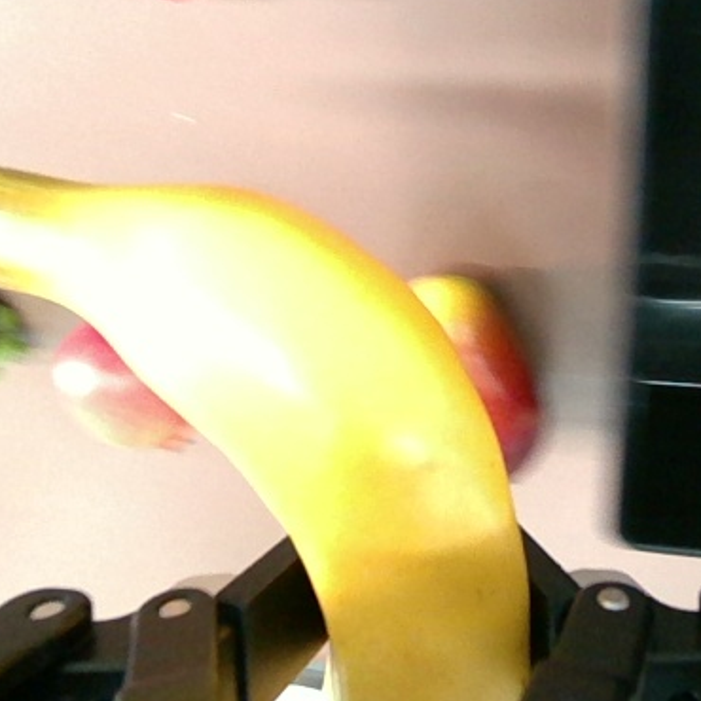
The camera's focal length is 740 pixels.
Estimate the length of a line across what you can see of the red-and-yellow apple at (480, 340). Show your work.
True span ≈ 9.8 cm
Edges: (445, 273), (535, 442)
Span in the image = √((535 - 445)² + (442 - 273)²) = 191 px
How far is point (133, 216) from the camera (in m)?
0.11
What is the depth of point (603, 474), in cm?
41.7
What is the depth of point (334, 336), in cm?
10.3
